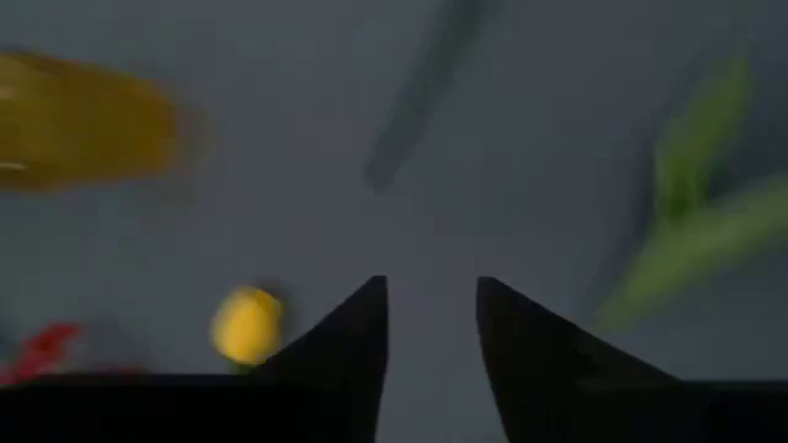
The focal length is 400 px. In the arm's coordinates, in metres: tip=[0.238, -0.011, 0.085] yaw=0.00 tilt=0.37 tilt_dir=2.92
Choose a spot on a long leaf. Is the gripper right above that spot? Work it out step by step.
Long leaf: at (693, 246)
Spot straight below the gripper: (489, 210)
Gap right in the picture: about 0.083 m
Gap up in the picture: about -0.005 m
Picture right, in the arm's axes = (cos(yaw), sin(yaw)) = (cos(0.00), sin(0.00)) = (1.000, 0.000)
Picture up, in the arm's axes = (-sin(yaw), cos(yaw)) = (0.000, 1.000)
Move = gap right * picture right + gap up * picture up = 0.083 * (1.000, 0.000) + (-0.005) * (0.000, 1.000) = (0.083, -0.005) m
New position = tip + move = (0.238, -0.011) + (0.083, -0.005) = (0.321, -0.016) m
Distance to move = sqrt(0.083^2 + (-0.005)^2) = 0.083 m
Lined up (within 0.02 m)? 0.083 >= 0.02, so no
